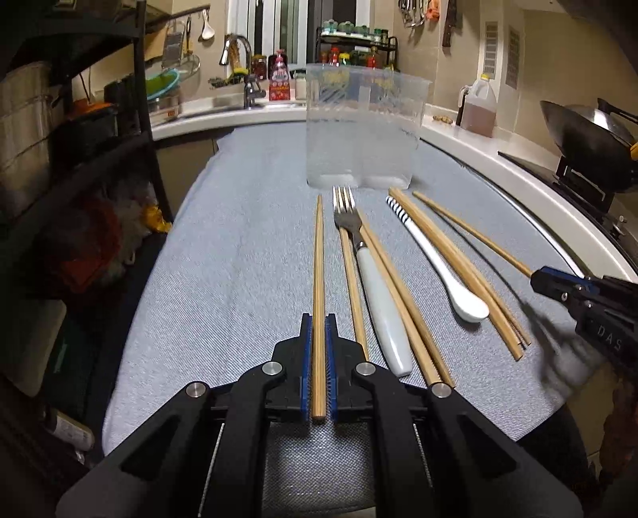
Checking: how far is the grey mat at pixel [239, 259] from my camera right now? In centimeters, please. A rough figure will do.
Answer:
19 cm
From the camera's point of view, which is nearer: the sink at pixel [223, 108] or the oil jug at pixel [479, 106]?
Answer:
the oil jug
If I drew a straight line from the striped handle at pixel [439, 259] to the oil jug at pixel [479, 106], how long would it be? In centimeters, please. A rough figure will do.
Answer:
82 cm
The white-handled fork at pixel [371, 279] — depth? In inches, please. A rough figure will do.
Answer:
7 in
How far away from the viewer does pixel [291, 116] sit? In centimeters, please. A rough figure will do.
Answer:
65 cm
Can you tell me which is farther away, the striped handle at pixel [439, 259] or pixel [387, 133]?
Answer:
pixel [387, 133]
